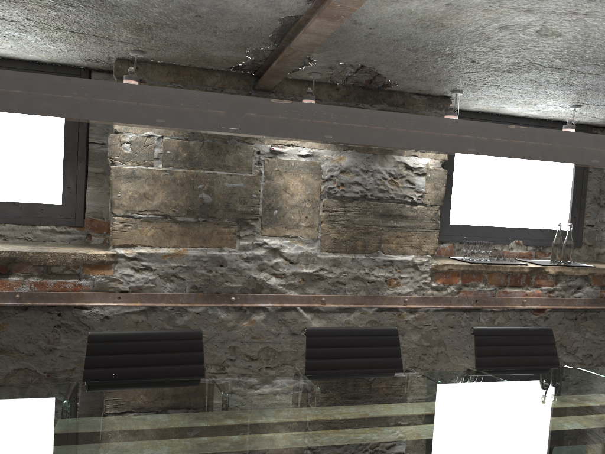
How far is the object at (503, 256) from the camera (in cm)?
373.6
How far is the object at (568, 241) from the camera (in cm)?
380.3
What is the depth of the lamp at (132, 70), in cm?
274.3
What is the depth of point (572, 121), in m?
3.405
